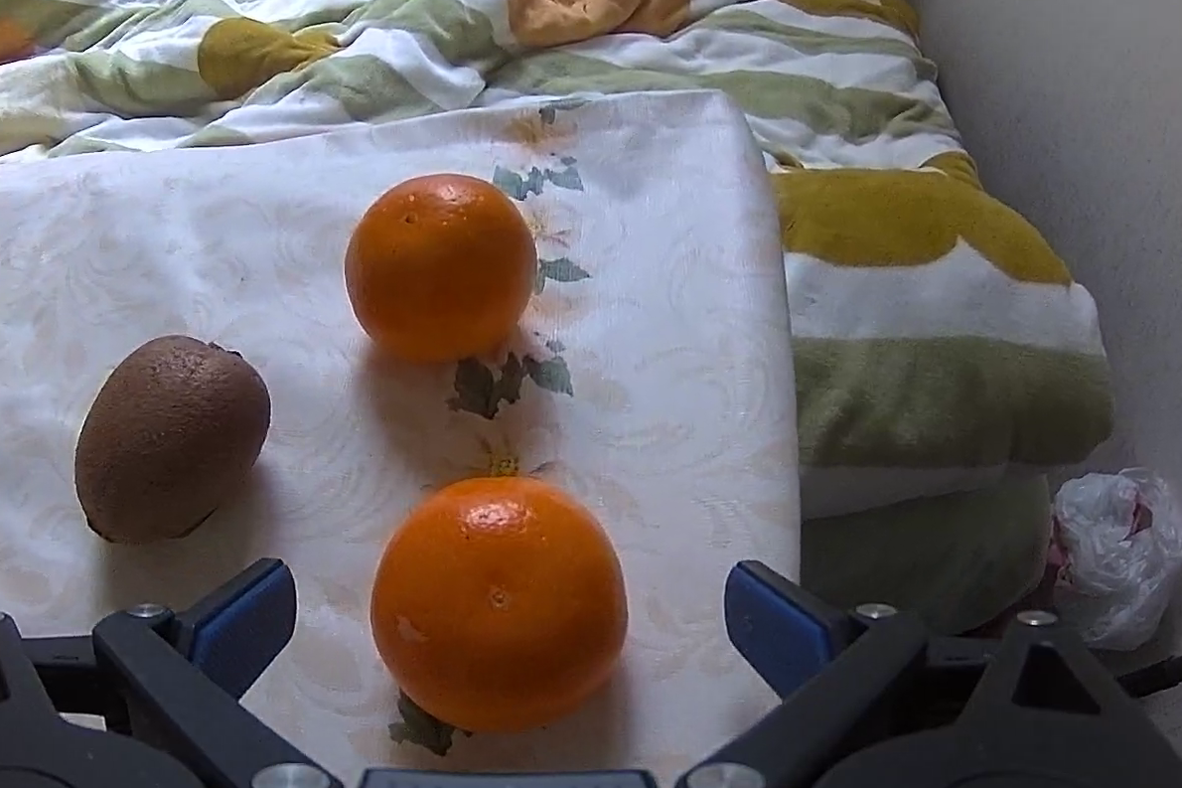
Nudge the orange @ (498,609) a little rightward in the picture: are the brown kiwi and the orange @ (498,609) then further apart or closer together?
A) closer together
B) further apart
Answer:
B
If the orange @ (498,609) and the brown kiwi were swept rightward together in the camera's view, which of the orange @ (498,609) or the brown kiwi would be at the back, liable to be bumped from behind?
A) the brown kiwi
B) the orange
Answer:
A
